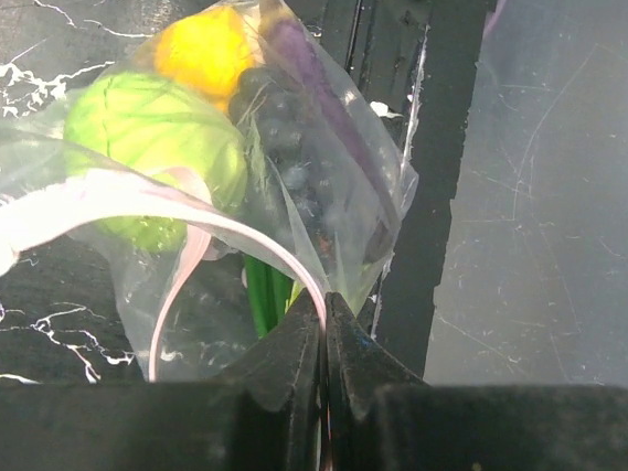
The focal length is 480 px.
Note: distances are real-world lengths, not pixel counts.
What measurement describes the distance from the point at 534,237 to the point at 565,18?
0.218 meters

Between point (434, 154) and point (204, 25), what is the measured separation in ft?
0.754

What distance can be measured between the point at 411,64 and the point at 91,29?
267mm

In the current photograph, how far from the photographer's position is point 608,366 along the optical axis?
18.82 inches

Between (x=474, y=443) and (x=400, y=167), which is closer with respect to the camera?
(x=474, y=443)

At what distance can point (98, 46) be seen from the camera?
14.87 inches

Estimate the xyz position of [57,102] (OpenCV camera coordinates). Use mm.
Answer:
(-188, -98, 356)

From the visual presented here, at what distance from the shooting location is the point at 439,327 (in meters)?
0.437

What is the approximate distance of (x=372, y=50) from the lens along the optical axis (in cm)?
42.2

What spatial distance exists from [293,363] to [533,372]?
448 millimetres

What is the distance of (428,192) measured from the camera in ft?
1.415

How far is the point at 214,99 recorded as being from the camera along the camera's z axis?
0.955ft

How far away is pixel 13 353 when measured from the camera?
1.214ft

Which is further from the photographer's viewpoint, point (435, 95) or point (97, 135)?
point (435, 95)

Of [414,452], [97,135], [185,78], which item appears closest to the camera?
[414,452]

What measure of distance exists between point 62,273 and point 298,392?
35.8cm

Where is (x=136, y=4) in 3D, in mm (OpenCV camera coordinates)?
(-141, -183, 382)

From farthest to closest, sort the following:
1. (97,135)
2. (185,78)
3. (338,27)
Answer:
(338,27) → (185,78) → (97,135)

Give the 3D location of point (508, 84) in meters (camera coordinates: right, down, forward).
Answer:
(0.185, -0.143, 0.447)

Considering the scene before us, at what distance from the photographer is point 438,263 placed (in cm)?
43.5

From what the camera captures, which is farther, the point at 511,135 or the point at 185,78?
the point at 511,135

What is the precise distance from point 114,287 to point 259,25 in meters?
0.226

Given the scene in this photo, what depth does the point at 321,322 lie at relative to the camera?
0.112 meters
